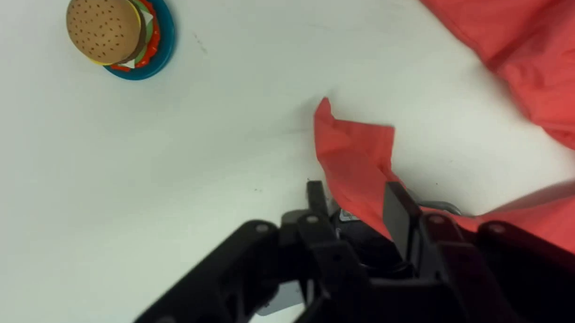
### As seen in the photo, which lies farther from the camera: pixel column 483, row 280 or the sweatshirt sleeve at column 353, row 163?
the sweatshirt sleeve at column 353, row 163

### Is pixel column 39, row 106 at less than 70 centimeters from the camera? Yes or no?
yes

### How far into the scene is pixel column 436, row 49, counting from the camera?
about 33.2 centimeters

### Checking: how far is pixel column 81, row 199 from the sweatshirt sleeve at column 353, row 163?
about 33.1 centimeters

